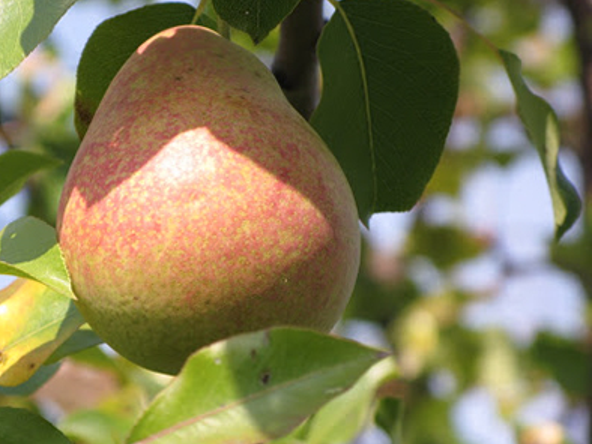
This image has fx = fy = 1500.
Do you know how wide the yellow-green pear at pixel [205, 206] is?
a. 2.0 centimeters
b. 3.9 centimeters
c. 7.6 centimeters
c. 7.6 centimeters

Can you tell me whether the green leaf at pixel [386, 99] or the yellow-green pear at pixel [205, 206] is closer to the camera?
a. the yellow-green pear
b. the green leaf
a. the yellow-green pear

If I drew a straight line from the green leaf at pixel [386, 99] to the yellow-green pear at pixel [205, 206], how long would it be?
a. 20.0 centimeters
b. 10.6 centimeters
b. 10.6 centimeters

